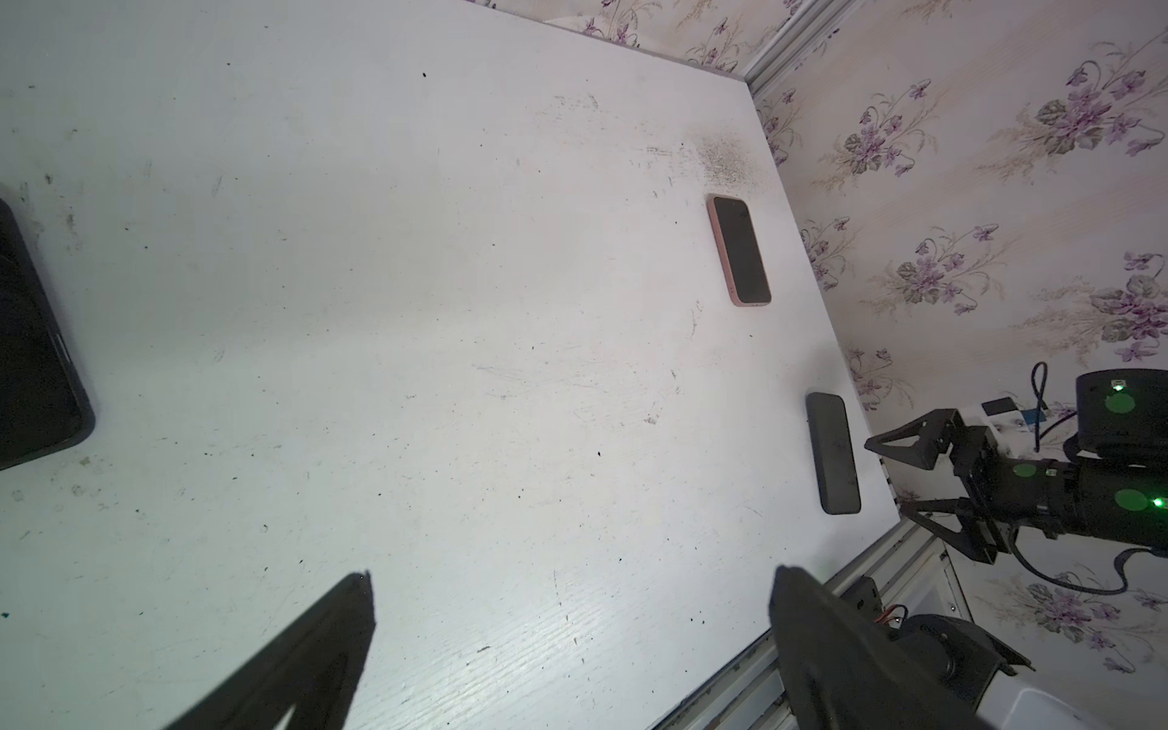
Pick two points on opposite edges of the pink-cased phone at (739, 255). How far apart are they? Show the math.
True size ≈ 15.2 cm
Opposite edges: (724, 196), (753, 306)
Apparent size = sqrt((753 - 724)^2 + (306 - 196)^2) = 114 px
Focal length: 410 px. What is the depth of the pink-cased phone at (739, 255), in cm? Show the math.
Distance = focal length * true size / apparent size = 410 * 15.2 / 114 = 54.7 cm
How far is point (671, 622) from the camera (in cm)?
38.8
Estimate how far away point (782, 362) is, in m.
0.56
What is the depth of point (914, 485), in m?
0.67
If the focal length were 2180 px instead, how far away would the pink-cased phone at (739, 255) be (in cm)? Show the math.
Distance = focal length * true size / apparent size = 2180 * 15.2 / 114 = 290.7 cm
